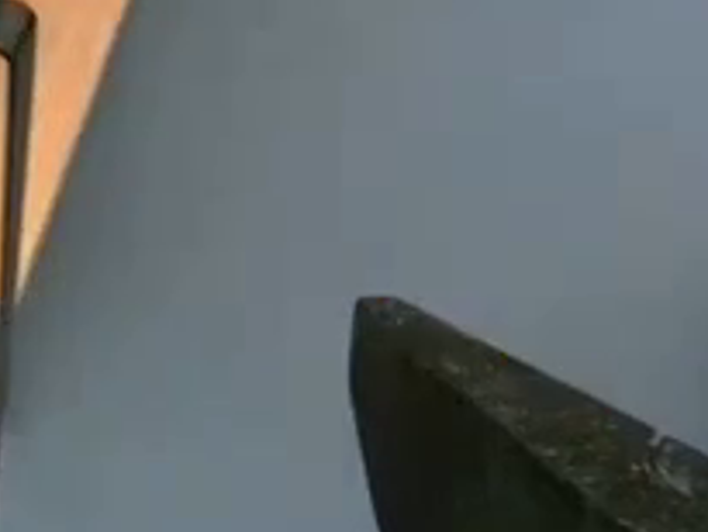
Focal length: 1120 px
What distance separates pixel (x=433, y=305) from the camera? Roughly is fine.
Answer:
Approximately 15 in.
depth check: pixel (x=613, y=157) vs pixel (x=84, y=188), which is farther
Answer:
Pixel (x=613, y=157).
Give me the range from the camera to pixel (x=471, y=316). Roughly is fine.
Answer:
Approximately 15 in.
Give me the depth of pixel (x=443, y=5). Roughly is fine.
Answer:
Approximately 18 in.
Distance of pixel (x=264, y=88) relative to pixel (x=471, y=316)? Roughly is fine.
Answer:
Approximately 4 in.
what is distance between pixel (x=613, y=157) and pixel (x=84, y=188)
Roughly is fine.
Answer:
Approximately 8 in.
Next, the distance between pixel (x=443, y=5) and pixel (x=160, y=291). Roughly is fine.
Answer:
Approximately 7 in.
